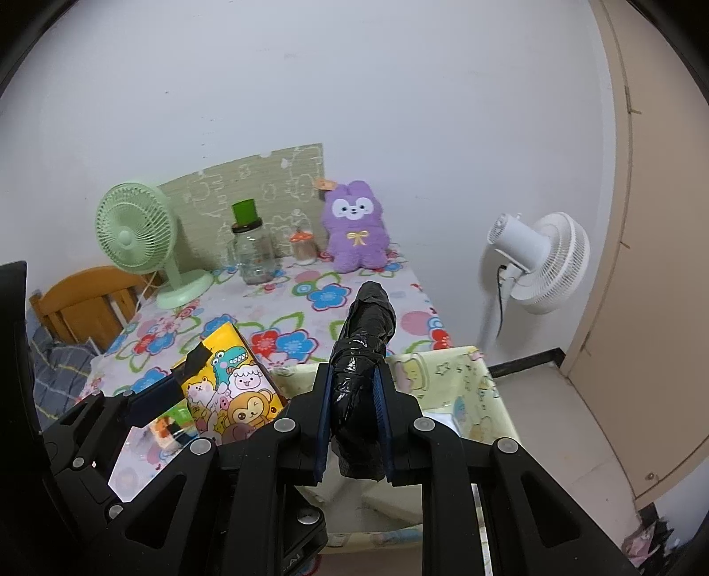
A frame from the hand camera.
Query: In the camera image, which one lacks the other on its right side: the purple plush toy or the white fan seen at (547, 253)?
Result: the white fan
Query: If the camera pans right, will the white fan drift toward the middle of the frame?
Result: yes
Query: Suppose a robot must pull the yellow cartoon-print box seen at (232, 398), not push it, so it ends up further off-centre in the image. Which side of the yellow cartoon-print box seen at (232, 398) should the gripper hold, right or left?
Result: left
